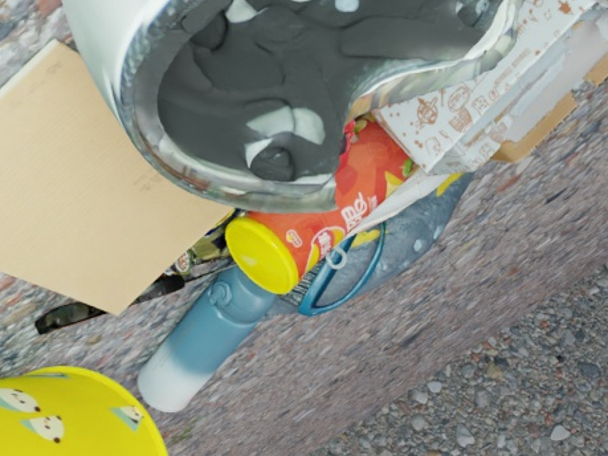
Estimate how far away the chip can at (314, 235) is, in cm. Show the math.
Edges: (242, 271), (389, 134)
Real size across the line of sight ≈ 16.6 cm
Size in pixels = √((389 − 242)² + (271 − 134)²) = 201 px
Focal length ≈ 1220 px
Distance from the camera = focal length × real size / size in pixels = 1220 × 16.6 / 201 = 100.8 cm
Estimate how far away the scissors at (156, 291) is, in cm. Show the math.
Edges: (35, 326), (230, 263)
Real size across the line of sight ≈ 17.5 cm
Size in pixels = √((230 − 35)² + (326 − 263)²) = 205 px
Distance from the camera = focal length × real size / size in pixels = 1220 × 17.5 / 205 = 104.1 cm
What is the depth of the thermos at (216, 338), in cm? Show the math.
Edges: (253, 281), (148, 405)
Real size across the line of sight ≈ 16.6 cm
Size in pixels = √((253 − 148)² + (405 − 281)²) = 162 px
Distance from the camera = focal length × real size / size in pixels = 1220 × 16.6 / 162 = 125.0 cm
